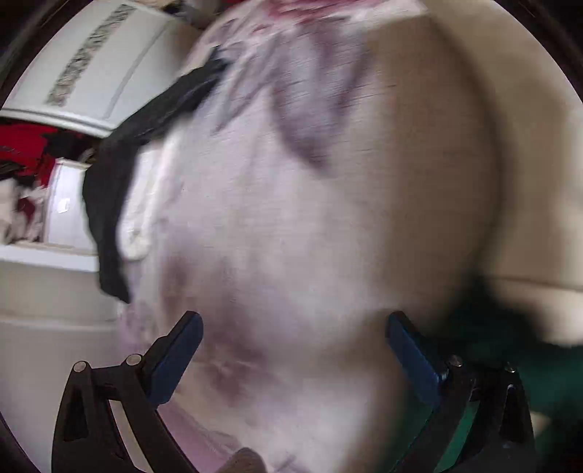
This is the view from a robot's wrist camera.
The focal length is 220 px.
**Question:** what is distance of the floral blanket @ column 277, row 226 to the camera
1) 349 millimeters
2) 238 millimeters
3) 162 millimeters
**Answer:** 3

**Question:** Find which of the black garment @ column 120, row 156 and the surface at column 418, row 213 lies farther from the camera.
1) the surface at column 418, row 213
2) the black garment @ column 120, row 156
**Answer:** 2

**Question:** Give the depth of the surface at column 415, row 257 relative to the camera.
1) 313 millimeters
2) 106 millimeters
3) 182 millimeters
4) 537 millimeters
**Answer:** 2

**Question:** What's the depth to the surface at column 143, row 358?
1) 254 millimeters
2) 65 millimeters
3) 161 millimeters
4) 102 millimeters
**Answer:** 2

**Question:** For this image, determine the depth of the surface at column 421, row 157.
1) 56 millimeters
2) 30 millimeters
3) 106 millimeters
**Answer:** 3

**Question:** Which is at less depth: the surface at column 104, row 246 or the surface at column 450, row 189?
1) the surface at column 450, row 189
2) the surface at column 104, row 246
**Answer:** 1

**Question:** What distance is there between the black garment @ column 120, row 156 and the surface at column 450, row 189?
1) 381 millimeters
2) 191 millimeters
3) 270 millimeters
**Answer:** 1

